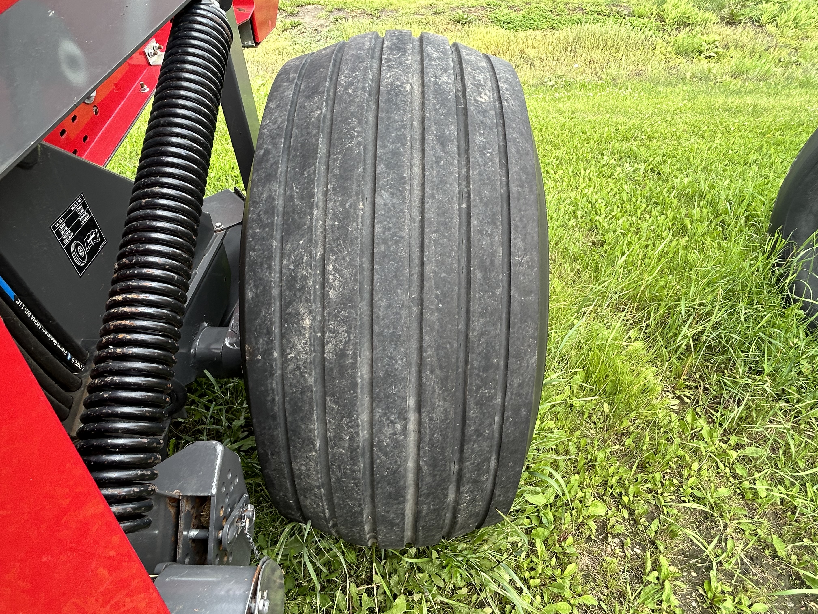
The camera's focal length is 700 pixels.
- Determine whether the tire pressure decal at pixel <79, 234> is wider than 0.1m. Yes or no?
- No.
- Tell me the actual length of the tire pressure decal at pixel <79, 234>. No need to be exact. Tell me briefly.
- 0.11m end to end.
- Where along the depth axis is the tire pressure decal at pixel <79, 234>, counting from the camera? No need to be exact. Tell me briefly.
- 1.02m or so.
